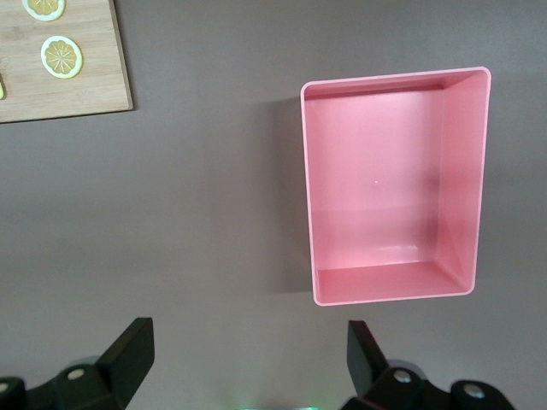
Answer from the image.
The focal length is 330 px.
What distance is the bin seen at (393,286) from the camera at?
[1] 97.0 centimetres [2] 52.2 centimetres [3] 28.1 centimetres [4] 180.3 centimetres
2
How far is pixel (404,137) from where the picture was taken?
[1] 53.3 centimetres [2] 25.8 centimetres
1
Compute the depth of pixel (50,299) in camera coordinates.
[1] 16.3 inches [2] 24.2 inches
2
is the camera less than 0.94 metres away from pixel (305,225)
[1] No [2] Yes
2
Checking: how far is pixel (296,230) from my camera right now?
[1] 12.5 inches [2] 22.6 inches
2
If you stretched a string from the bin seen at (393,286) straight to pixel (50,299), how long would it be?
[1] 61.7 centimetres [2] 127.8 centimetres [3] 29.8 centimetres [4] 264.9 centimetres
1
